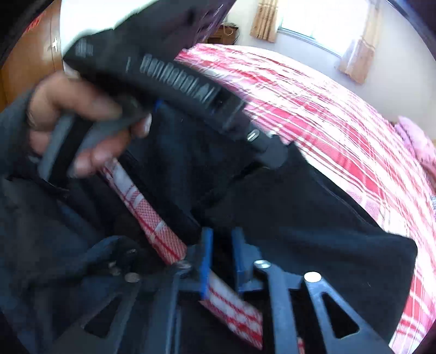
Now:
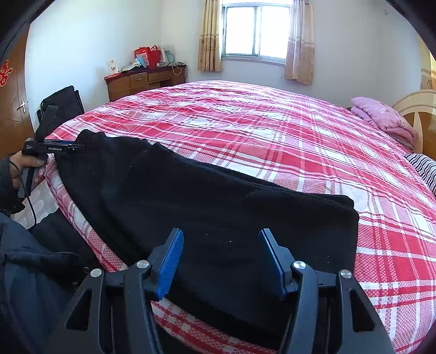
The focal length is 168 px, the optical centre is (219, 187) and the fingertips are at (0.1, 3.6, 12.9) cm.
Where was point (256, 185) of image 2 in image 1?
[344, 202]
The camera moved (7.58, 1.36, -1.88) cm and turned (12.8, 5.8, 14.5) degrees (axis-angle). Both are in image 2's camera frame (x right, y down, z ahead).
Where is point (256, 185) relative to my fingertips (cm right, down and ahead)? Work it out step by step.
In image 1: (344, 202)
Lens distortion: too large to triangulate
Depth by eye: about 17.0 cm
Right of the camera = (x - centre x) * depth / focal length = (256 - 219) * 17.0 / 168 = 3.7 cm
Down from the camera = (y - centre y) * depth / focal length = (185 - 187) * 17.0 / 168 = -0.2 cm
From the fingertips = (right, down, depth) - fingertips = (3.7, -0.2, 17.0) - (0.1, 3.6, 12.9) = (3.6, -3.8, 4.1) cm
Between the fingers? no
